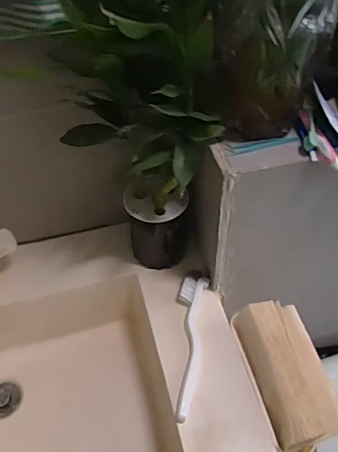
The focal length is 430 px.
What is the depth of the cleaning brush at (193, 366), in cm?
68.6
